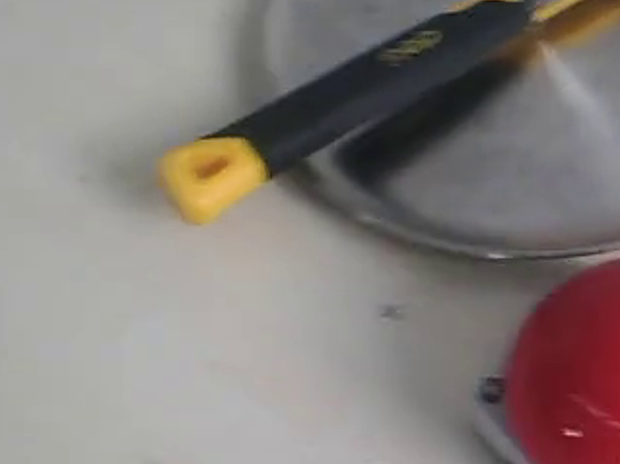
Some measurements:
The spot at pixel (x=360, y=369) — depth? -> 0.365 metres
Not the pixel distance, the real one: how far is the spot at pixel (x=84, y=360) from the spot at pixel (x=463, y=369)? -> 0.152 metres
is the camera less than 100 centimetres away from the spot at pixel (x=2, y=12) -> Yes
